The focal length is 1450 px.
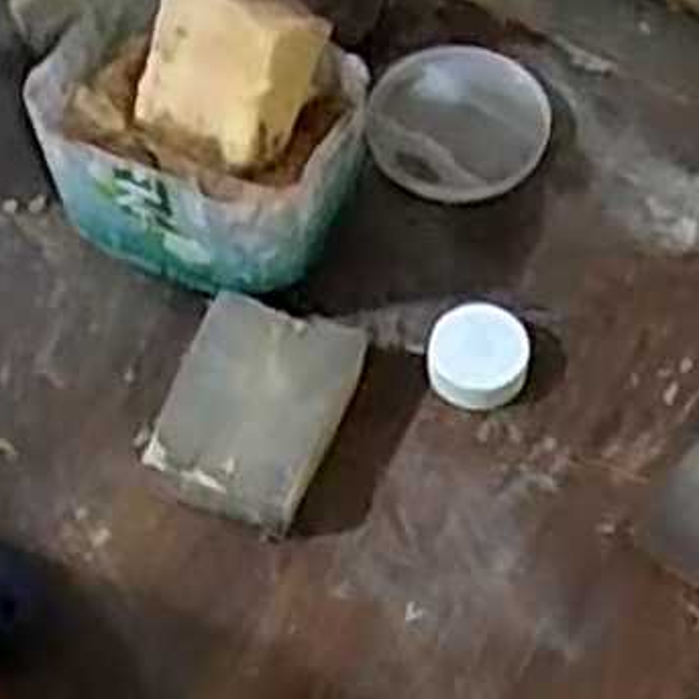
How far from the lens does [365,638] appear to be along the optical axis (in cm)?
44.7

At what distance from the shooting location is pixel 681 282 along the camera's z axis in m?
0.512

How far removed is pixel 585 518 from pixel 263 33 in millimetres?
183

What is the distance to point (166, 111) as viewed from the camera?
1.516 ft

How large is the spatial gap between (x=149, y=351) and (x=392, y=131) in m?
0.121

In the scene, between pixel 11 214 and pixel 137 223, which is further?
pixel 11 214

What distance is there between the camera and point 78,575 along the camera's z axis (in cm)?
45.5

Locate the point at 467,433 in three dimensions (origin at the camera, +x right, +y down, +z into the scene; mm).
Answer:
(39, 28, 483)

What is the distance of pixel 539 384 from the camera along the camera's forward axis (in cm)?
48.9

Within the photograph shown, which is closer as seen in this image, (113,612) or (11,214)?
(113,612)

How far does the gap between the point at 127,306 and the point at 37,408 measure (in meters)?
0.049

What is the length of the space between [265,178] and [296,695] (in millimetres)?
165

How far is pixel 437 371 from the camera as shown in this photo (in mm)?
487

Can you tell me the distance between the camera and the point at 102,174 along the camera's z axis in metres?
0.459

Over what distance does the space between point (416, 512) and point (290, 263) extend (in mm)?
91

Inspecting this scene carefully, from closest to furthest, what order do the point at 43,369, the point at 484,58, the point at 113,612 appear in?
the point at 113,612 → the point at 43,369 → the point at 484,58

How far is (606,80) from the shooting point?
556mm

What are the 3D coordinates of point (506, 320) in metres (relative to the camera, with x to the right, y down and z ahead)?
(0.052, -0.009, 0.487)

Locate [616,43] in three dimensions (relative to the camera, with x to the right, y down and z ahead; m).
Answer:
(0.288, -0.330, 1.604)

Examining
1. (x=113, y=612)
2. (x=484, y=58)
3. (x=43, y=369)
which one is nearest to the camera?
(x=113, y=612)

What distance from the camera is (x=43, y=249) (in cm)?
51.9

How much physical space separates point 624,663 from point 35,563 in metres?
0.186

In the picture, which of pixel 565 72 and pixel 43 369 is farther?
pixel 565 72
